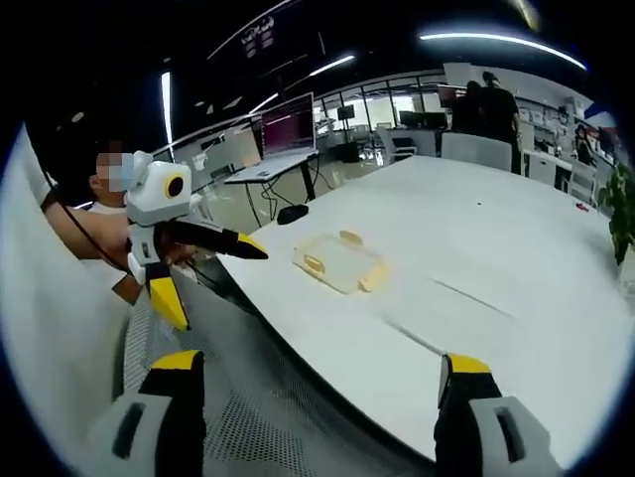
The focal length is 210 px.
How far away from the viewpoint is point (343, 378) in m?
0.211

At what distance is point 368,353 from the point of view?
0.231 m

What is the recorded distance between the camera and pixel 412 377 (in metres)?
0.187

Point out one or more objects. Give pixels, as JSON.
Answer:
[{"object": "floor", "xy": [224, 207]}]

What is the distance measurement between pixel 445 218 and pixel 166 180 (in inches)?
21.11

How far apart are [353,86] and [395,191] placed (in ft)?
17.034

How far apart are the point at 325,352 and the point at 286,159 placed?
0.723 m

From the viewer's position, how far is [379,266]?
35.5cm

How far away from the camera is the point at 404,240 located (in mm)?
401

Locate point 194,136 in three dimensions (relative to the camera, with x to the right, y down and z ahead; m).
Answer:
(-3.128, -2.924, 4.034)

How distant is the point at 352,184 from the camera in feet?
2.511

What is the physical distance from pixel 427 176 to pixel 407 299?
2.061 ft

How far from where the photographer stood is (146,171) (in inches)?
6.16

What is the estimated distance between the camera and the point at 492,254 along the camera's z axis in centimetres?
29.3

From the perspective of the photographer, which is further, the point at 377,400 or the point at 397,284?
the point at 397,284

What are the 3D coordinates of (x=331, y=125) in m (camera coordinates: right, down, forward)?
(0.340, -3.166, 4.560)

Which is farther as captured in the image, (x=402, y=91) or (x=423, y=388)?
(x=402, y=91)

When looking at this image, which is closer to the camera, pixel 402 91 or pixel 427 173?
pixel 427 173
